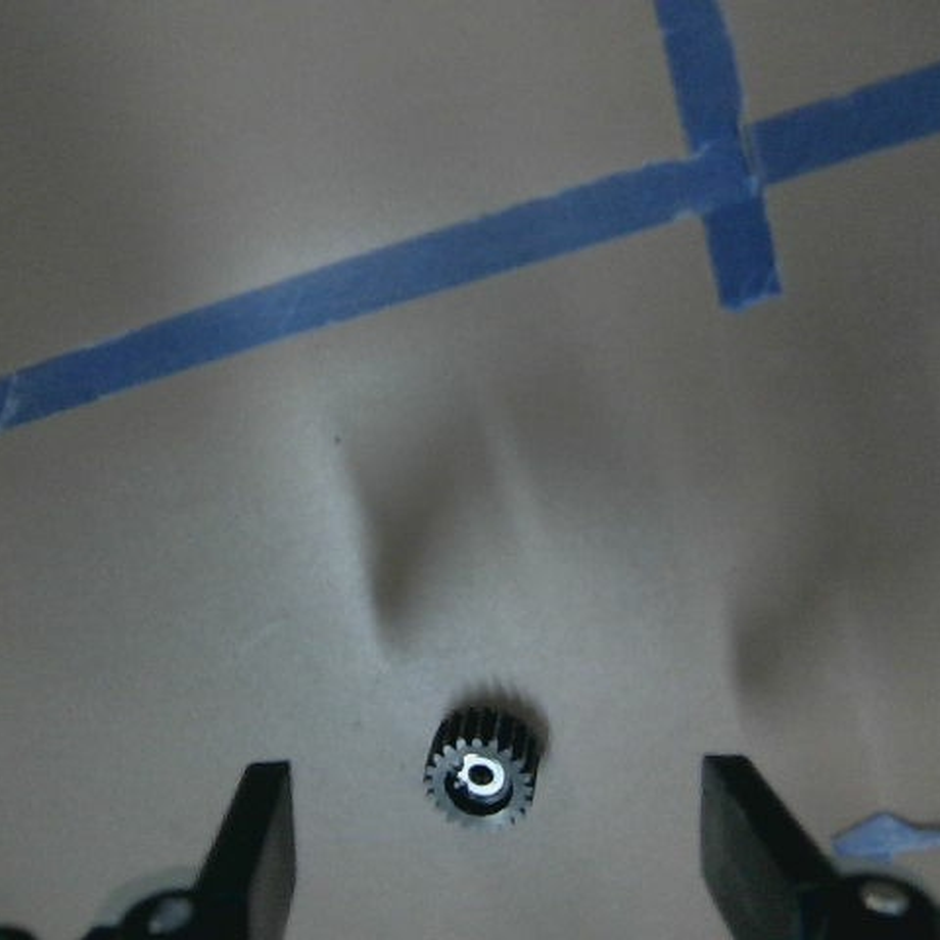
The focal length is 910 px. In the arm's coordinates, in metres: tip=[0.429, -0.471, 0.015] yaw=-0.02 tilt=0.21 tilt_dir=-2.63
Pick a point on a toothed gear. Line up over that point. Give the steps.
Toothed gear: at (486, 754)
Going straight down, the gripper lands at: (504, 746)
Gap right in the picture: about -0.003 m
Gap up in the picture: about -0.002 m
Picture right, in the arm's axes = (cos(yaw), sin(yaw)) = (cos(-0.02), sin(-0.02)) = (1.000, -0.020)
Picture up, in the arm's axes = (-sin(yaw), cos(yaw)) = (0.020, 1.000)
Move = gap right * picture right + gap up * picture up = -0.003 * (1.000, -0.020) + (-0.002) * (0.020, 1.000) = (-0.003, -0.002) m
Goal = tip + move = (0.429, -0.471) + (-0.003, -0.002) = (0.426, -0.473) m
Distance to move = sqrt((-0.003)^2 + (-0.002)^2) = 0.004 m
Lined up already (within 0.02 m)? 0.004 < 0.02, so yes
